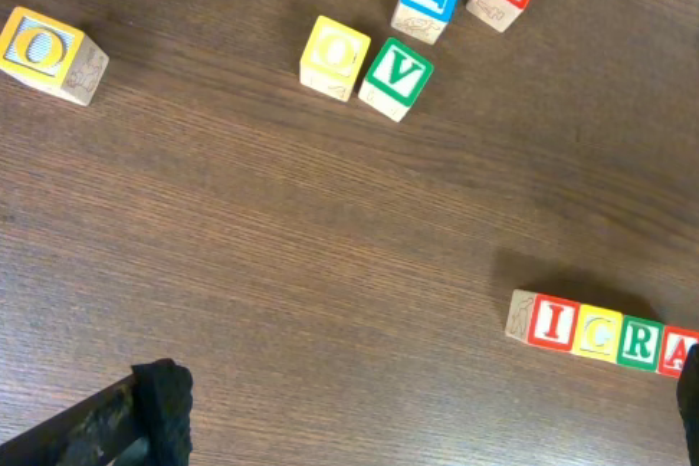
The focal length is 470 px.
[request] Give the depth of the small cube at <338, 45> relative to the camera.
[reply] 25.0 centimeters, roughly.
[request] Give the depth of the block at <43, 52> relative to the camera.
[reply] 21.6 centimeters, roughly.
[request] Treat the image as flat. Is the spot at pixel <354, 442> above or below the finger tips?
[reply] In the image, the spot at pixel <354, 442> is below the finger tips.
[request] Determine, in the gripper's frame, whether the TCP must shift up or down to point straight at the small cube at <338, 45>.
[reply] To aim directly at the small cube at <338, 45>, the end effector must shift, in its own frame, up.
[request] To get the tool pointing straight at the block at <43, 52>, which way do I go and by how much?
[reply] Move the gripper 17.5 centimeters to the left and 4.7 centimeters up.
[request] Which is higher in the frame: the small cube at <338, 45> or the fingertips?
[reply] The small cube at <338, 45> is higher in the frame.
